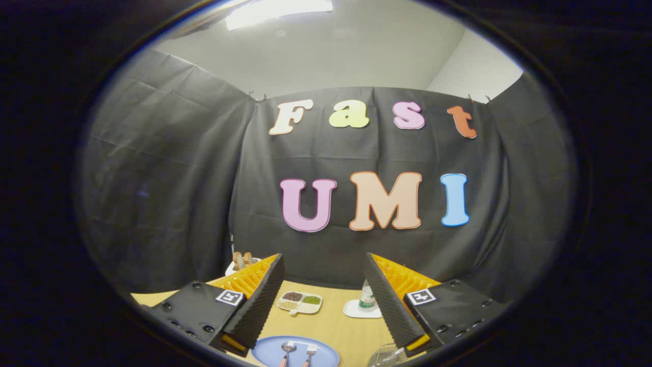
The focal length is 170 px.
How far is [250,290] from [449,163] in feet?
3.167

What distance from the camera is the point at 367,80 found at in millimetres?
1554

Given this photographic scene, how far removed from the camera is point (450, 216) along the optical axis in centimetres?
63.9

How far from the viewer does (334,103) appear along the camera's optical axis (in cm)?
97.1

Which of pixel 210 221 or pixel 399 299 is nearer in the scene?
pixel 399 299

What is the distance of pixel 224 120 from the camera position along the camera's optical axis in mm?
871

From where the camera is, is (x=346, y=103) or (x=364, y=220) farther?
(x=346, y=103)

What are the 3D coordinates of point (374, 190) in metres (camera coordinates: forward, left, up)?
(0.782, -0.213, -0.001)

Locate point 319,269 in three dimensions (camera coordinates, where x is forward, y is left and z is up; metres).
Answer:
(0.750, 0.050, -0.455)

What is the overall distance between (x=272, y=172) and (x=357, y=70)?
168.2 cm

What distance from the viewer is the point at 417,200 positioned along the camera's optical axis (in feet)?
2.356

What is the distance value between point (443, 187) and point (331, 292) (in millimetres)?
780

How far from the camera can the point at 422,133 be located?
2.601 feet

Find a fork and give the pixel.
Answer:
[310, 351]

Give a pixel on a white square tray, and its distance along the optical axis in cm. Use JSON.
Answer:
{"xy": [357, 310], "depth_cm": 45.8}

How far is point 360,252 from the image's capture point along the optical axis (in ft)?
2.389

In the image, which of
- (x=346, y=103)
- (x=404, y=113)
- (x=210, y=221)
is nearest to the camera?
(x=210, y=221)

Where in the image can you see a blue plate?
(270,351)

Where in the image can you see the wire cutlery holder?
(384, 354)

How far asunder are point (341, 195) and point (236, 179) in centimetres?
69.7

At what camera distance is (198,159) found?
0.720 metres
